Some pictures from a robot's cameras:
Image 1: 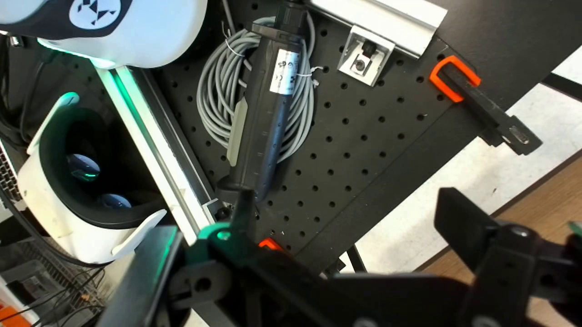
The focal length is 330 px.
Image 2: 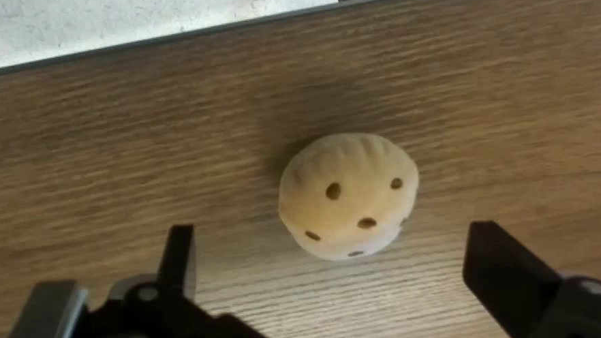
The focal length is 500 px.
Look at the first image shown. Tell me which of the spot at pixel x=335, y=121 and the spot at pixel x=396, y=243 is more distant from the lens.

The spot at pixel x=396, y=243

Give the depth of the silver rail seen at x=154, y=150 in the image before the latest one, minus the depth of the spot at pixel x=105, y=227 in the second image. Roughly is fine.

186 mm

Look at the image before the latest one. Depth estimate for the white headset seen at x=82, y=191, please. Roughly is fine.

391 mm

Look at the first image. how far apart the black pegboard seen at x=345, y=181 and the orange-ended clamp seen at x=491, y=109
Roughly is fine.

150 mm

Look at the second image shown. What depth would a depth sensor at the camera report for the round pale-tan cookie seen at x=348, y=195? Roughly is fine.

173 mm

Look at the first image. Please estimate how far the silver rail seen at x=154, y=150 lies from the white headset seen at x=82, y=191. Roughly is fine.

101 mm

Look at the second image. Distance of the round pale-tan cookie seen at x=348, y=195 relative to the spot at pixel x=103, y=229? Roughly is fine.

100 mm

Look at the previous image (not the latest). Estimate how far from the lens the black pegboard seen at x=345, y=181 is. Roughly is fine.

359 mm

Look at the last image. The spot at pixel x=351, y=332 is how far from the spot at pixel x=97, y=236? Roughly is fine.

127 mm

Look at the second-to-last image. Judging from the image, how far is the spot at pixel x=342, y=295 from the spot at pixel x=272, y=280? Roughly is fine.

19 mm

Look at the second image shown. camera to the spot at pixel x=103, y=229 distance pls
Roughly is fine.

195 mm

